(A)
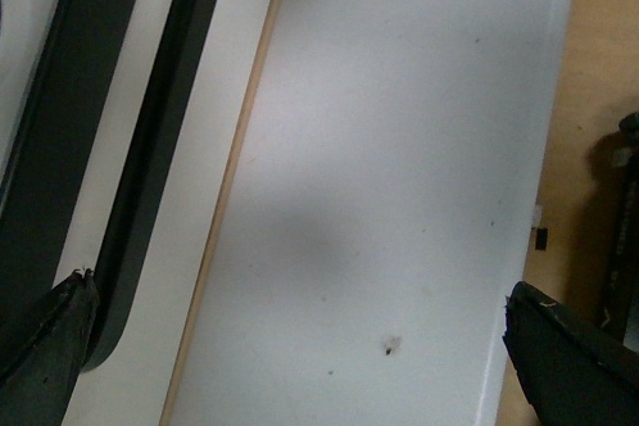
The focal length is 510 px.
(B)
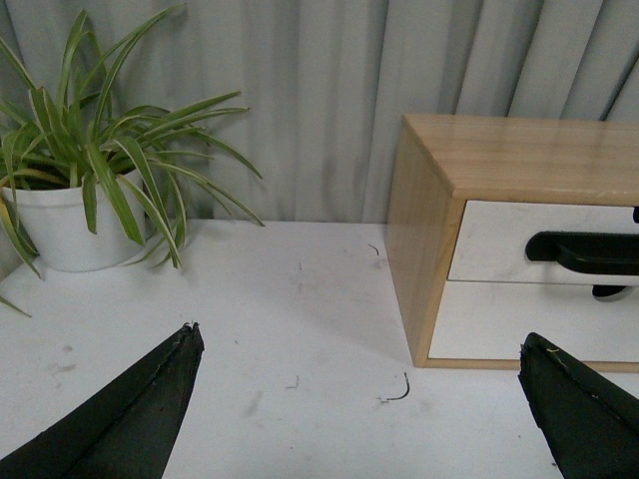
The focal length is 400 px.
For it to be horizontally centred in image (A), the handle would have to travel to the right.
